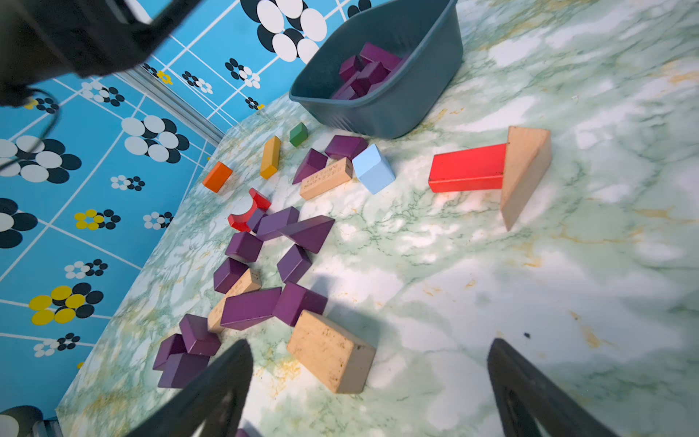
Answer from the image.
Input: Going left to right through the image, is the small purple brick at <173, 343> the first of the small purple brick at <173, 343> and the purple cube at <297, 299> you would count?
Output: yes
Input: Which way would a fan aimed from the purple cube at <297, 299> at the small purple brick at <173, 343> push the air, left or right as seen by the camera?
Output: left
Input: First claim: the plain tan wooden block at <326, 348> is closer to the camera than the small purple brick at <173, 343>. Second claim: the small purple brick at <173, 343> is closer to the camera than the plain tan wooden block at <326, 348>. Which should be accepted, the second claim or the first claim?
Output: the first claim
